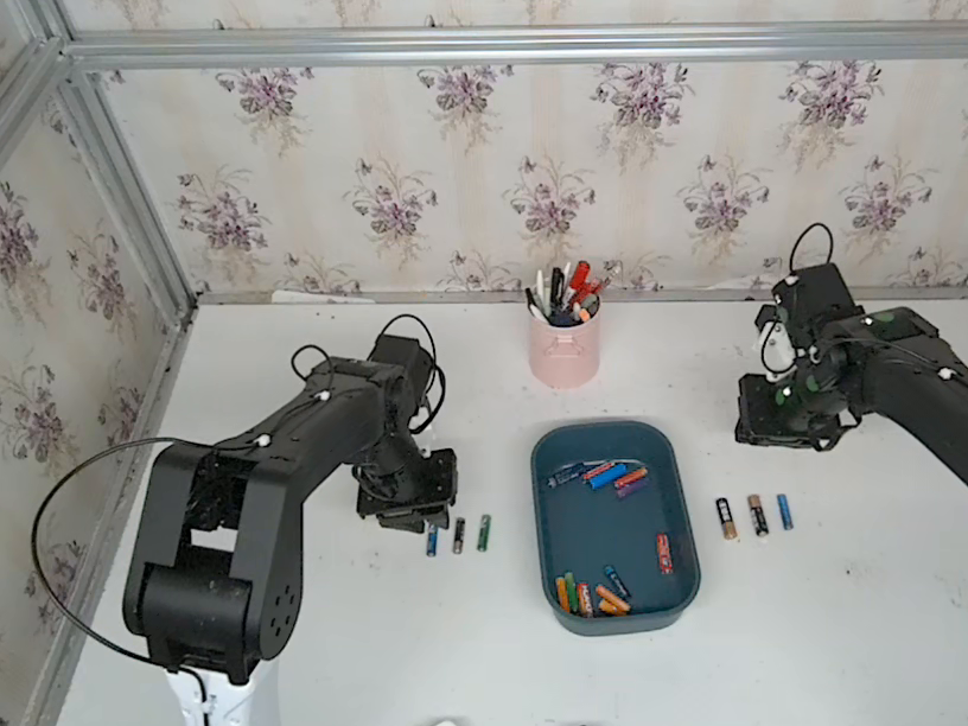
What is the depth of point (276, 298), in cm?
124.1
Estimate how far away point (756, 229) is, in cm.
120.4
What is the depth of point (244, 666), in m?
0.545
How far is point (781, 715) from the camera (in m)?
0.862
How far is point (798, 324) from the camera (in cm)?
78.3
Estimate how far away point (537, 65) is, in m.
1.022
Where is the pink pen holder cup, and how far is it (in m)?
(562, 360), 1.096 m
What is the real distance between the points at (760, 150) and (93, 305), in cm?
85.9
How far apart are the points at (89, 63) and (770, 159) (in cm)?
81.2
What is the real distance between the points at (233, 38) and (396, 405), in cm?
50.5
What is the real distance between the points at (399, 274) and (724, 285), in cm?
47.1
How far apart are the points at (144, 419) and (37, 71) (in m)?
0.452
